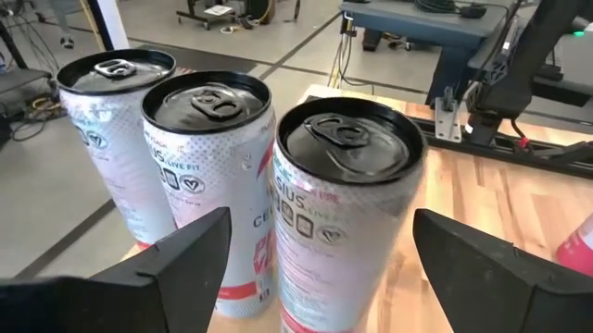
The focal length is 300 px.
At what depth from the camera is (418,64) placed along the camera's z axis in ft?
10.720

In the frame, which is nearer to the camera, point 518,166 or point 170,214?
point 170,214

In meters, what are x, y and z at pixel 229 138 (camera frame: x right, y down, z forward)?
(-0.026, -0.012, 0.114)

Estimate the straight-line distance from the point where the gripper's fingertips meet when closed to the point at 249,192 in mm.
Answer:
41

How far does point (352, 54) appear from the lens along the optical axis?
3.399m

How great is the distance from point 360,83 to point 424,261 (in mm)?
2895

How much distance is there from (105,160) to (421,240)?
0.494 ft

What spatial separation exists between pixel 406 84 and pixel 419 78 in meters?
0.243

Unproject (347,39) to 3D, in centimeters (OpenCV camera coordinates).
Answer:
(18.2, -48.8, 111.9)

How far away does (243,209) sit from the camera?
5.40 inches

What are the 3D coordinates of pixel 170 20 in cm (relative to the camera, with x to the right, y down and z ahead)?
(-175.4, -202.4, 404.6)

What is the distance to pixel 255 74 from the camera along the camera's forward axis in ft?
9.429

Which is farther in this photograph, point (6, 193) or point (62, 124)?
point (62, 124)

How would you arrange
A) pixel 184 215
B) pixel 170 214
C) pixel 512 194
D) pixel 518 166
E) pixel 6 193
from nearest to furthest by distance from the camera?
1. pixel 184 215
2. pixel 170 214
3. pixel 512 194
4. pixel 518 166
5. pixel 6 193

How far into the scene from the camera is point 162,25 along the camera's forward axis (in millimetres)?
3905

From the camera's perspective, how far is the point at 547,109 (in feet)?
8.481

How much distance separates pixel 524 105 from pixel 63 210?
1.962 meters

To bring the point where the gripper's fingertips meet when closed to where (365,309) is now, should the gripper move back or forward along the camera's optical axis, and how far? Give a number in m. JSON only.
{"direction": "forward", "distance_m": 0.041}

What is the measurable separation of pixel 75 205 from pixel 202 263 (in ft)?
6.268

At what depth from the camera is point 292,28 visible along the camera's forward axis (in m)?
3.986

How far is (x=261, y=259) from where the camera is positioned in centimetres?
17.2

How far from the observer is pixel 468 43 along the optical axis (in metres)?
0.820

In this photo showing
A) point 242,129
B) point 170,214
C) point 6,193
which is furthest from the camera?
point 6,193

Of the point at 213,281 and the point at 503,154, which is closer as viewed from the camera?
the point at 213,281

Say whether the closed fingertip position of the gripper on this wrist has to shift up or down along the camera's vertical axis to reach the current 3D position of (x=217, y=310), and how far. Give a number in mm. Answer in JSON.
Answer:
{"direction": "down", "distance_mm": 77}

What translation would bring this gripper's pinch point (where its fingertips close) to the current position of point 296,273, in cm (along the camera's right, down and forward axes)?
(-1.1, 2.6, 2.1)

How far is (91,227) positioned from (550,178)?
5.867ft
